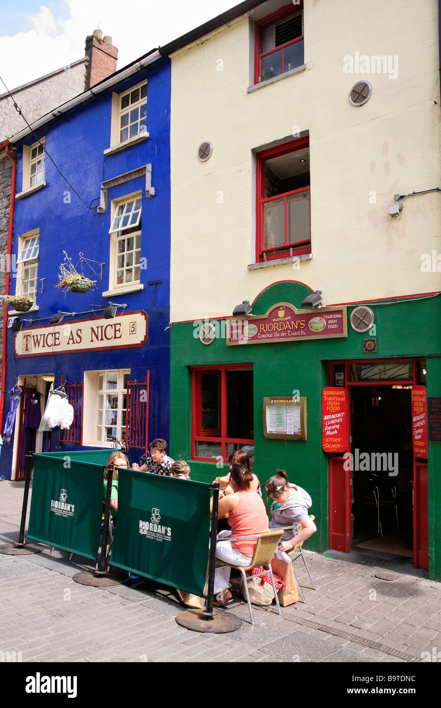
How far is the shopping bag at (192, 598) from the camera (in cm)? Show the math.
Edges: (178, 593), (204, 601)
Actual size ~ 28.7 cm
Apparent size = sqrt((204 - 178)**2 + (601 - 593)**2) = 27 px
Focal length ~ 530 px
Depth = focal length * actual size / apparent size = 530 * 28.7 / 27 = 563.4 cm
